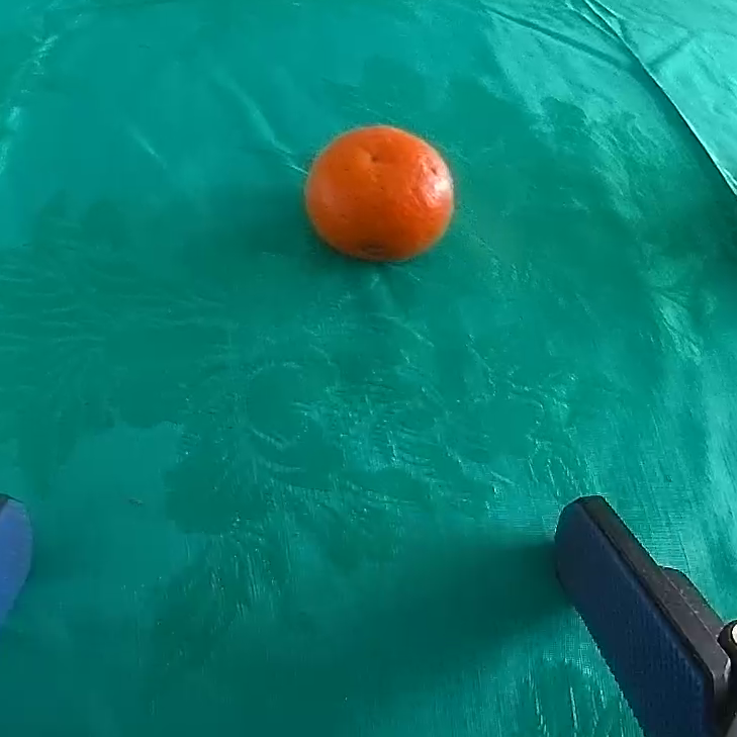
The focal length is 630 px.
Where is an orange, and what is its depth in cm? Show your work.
Location: (380, 195)
Edge pixels: (305, 193), (453, 193)
Size in the image = 453 − 305 = 148 px
True size ≈ 3.4 cm
Distance = focal length × true size ÷ size in the image = 630 × 3.4 ÷ 148 = 14.5 cm
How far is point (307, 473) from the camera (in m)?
0.119
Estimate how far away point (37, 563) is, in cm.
10.7
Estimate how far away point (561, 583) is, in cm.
10.3
